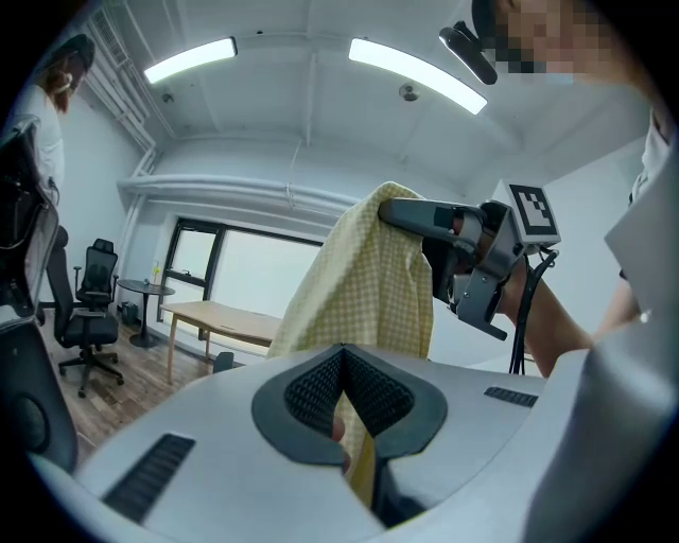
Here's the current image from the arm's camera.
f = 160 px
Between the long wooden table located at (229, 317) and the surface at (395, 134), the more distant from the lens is the surface at (395, 134).
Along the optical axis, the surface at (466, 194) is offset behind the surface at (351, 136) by 1.2 feet.
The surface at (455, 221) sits 0.4 feet from the camera.
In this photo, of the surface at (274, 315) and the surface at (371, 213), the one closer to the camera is the surface at (371, 213).
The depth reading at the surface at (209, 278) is 6.5 feet.
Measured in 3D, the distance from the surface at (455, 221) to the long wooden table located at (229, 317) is 5.8 feet.
